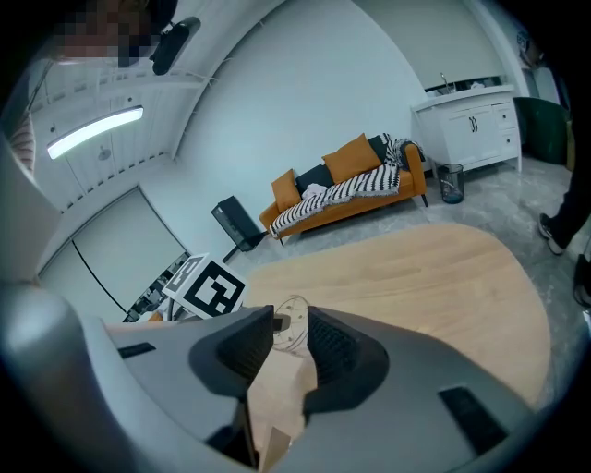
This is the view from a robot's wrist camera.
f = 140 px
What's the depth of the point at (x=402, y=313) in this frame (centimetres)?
approx. 19.8 cm

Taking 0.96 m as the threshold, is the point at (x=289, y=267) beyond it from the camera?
no

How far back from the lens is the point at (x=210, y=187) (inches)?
approx. 101.1 in

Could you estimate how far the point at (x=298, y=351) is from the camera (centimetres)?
approx. 25.3 cm

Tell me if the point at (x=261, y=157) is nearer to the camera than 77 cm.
no

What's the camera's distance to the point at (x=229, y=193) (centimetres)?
approx. 249.6 cm

